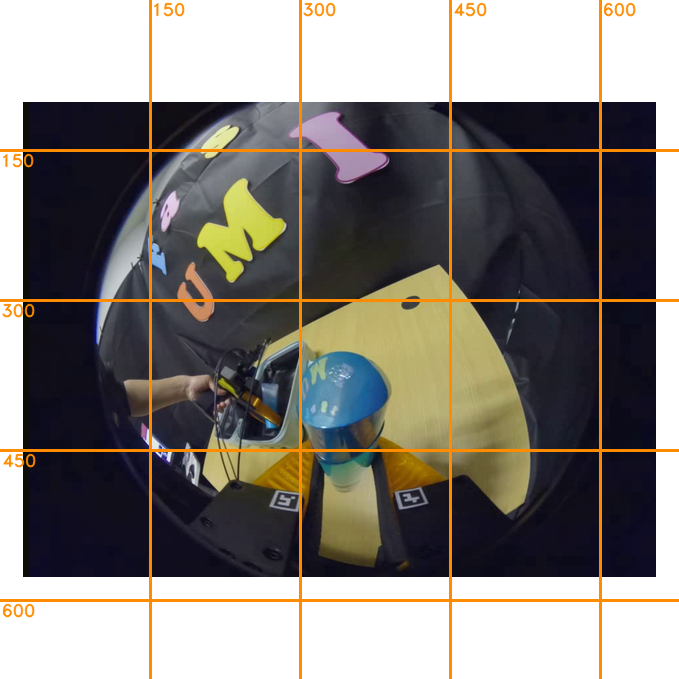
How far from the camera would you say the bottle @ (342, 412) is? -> approximately 6.7 cm
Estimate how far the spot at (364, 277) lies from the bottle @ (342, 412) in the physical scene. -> approximately 72.3 cm
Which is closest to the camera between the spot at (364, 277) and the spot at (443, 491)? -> the spot at (443, 491)
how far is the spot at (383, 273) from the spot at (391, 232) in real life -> approximately 17.0 cm
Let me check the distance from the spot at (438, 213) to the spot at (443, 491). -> approximately 74.2 cm
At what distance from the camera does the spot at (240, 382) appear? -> approximately 44.1 cm
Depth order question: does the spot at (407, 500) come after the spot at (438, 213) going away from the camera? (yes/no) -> no
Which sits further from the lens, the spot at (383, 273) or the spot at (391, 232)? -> the spot at (383, 273)
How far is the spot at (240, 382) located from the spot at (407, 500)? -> approximately 45.9 cm
